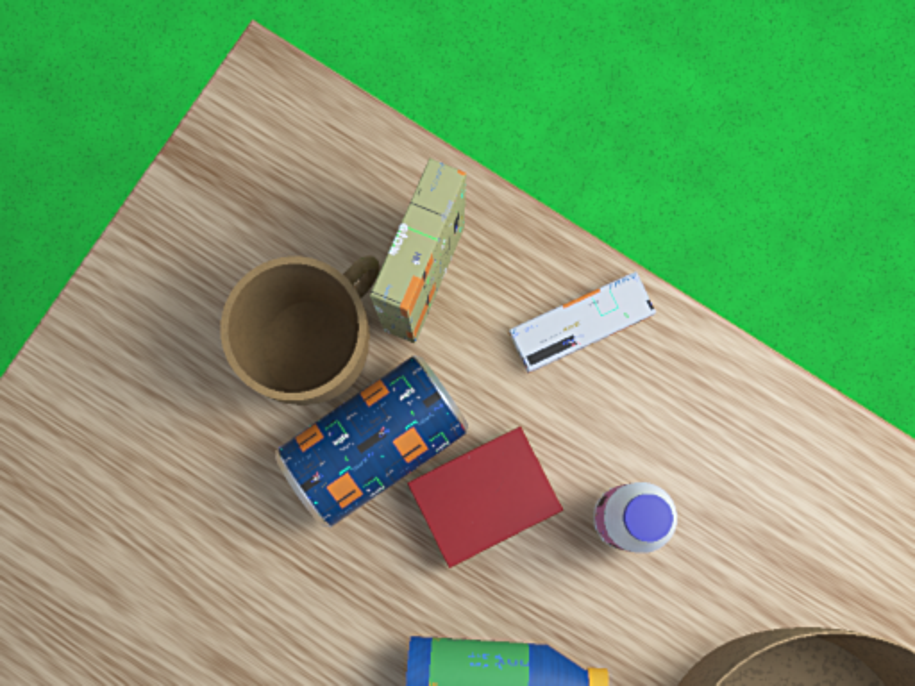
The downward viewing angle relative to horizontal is 83 deg.
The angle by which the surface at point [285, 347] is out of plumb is 90 deg.
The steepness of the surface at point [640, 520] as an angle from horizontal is 0 deg.
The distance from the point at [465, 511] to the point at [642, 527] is 13.7 centimetres.
